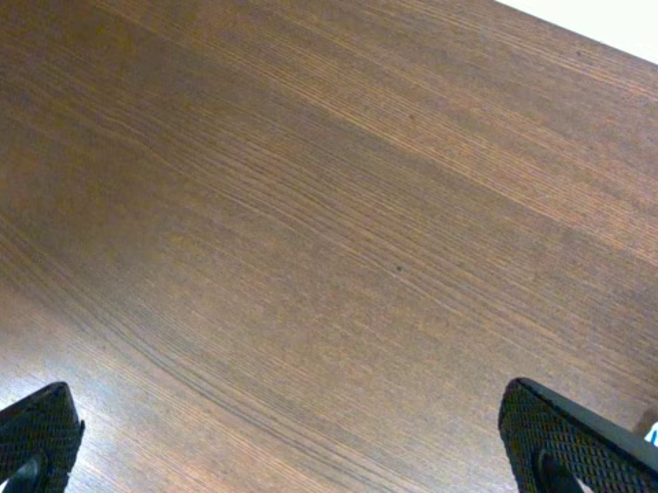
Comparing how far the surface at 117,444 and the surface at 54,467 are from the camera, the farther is the surface at 117,444.
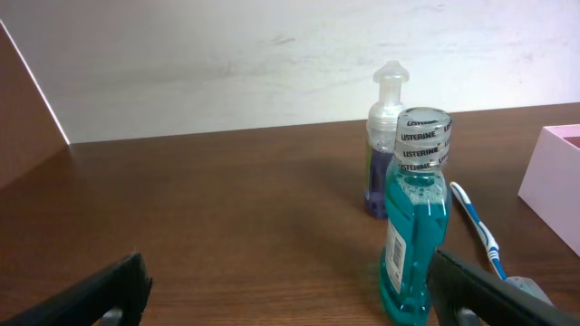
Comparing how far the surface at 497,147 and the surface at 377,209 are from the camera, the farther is the surface at 497,147.
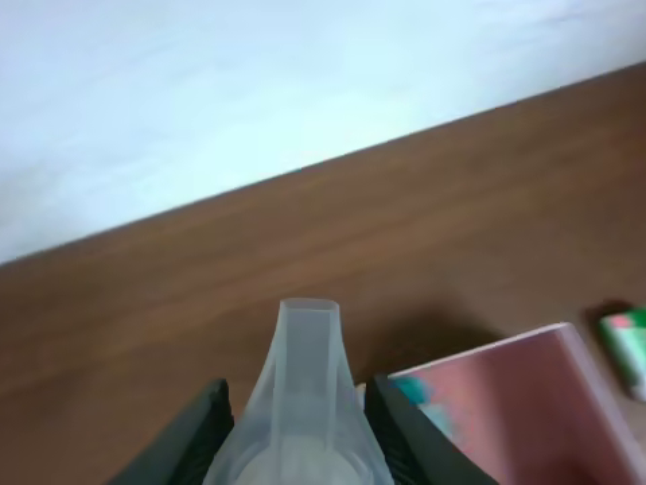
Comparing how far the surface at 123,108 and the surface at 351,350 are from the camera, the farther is the surface at 351,350.
